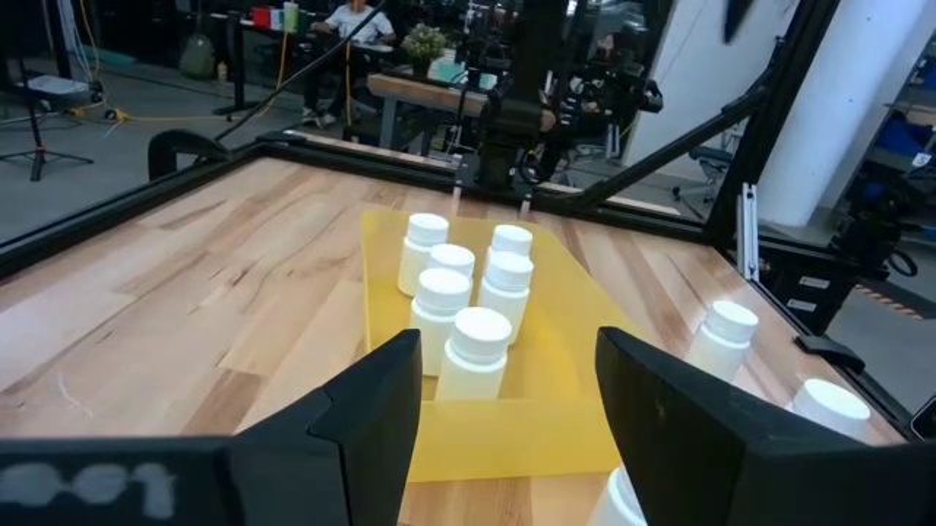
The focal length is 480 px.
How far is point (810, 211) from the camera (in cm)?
369.8
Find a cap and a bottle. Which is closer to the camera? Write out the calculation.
Cap: pixel (427, 231), depth ≈ 41.3 cm
Bottle: pixel (476, 345), depth ≈ 27.5 cm
Depths: 27.5 < 41.3
Closer: bottle
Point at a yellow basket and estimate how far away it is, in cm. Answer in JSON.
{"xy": [534, 433], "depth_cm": 25.7}
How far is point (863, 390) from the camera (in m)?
0.449
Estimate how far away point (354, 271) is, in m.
0.463
